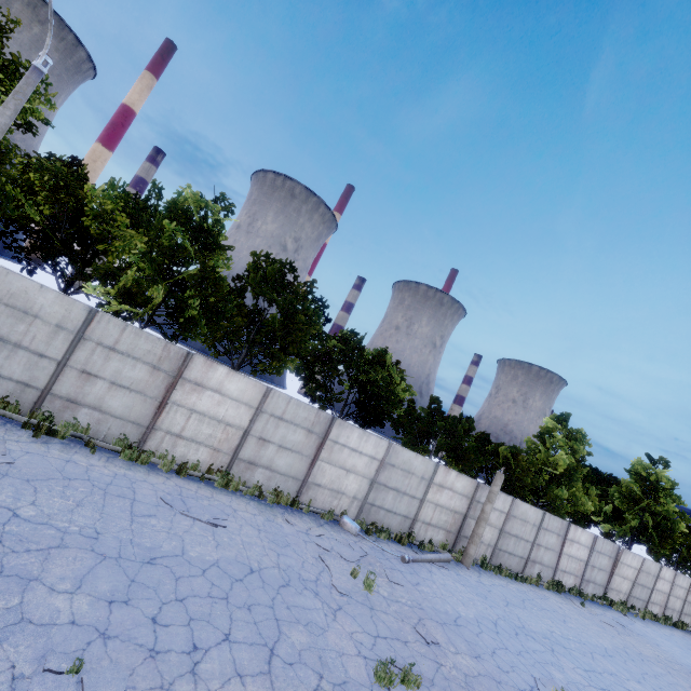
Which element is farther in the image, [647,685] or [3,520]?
[647,685]

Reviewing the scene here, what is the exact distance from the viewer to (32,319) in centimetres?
1005

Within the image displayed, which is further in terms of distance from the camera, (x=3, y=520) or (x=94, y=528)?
(x=94, y=528)

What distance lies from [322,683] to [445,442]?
664 inches

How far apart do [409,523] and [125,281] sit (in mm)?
15935

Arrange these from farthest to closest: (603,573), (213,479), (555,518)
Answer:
(603,573) > (555,518) > (213,479)

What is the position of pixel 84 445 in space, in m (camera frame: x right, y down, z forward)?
(-7.68, 2.94, 10.17)

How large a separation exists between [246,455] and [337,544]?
4.50 metres

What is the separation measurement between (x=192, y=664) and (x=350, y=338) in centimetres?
1788

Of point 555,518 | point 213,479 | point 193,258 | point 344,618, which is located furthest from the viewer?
point 555,518

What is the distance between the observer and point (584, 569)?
2194 cm

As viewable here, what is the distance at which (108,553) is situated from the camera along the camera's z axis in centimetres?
661

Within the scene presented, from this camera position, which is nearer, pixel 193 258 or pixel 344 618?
pixel 344 618

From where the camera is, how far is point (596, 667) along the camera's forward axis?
12.1 meters

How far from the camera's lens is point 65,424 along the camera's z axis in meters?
10.5

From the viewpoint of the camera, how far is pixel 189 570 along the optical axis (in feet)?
23.6

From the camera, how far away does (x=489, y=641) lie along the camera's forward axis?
33.8ft

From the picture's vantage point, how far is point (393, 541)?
1489 centimetres

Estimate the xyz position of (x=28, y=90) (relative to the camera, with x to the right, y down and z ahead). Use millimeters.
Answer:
(-7775, -6265, 8477)

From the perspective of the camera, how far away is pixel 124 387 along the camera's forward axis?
11109 millimetres

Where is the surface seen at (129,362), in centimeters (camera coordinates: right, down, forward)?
(-695, 54, 1109)

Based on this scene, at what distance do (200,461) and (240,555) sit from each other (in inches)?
181

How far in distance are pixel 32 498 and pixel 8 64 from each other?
15613mm
